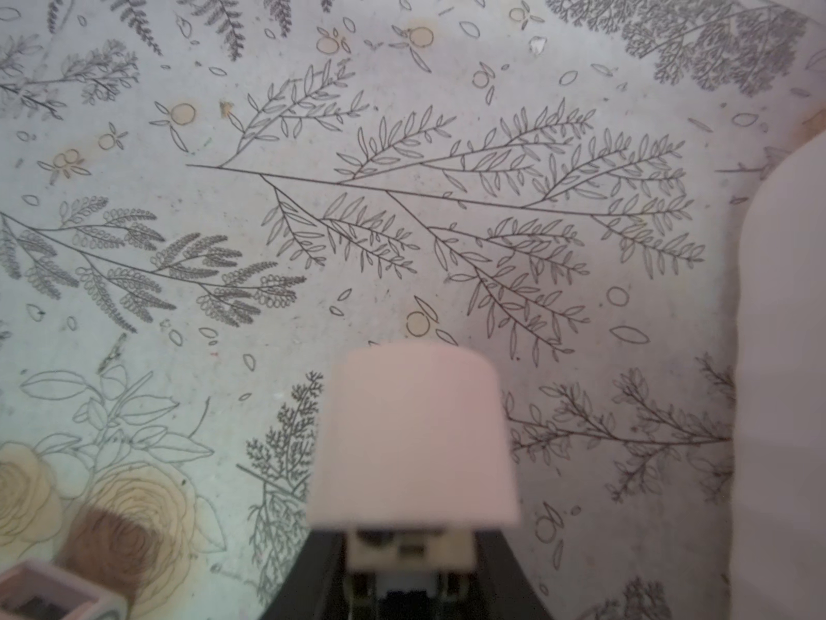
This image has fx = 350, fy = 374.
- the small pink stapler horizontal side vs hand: Left.
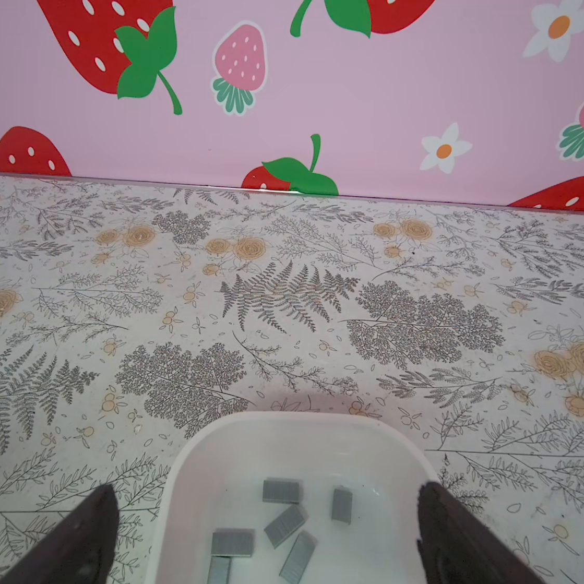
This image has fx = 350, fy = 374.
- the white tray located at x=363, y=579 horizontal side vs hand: Right.
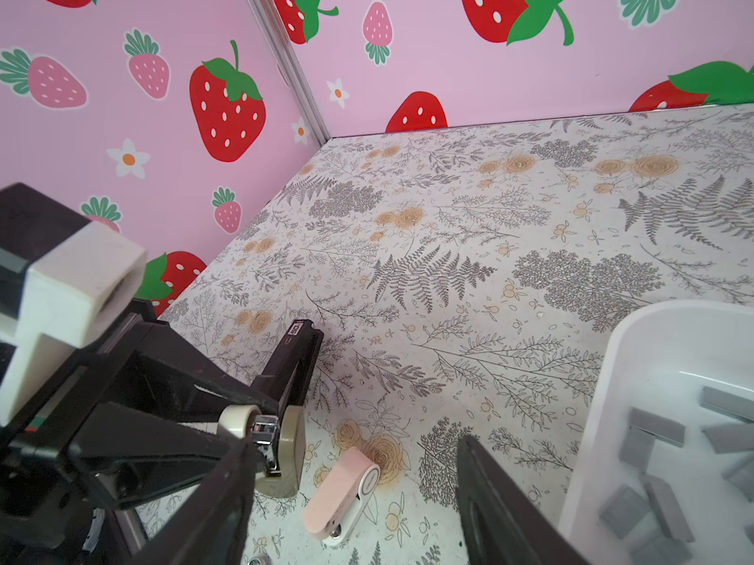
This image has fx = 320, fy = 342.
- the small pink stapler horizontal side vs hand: Left.
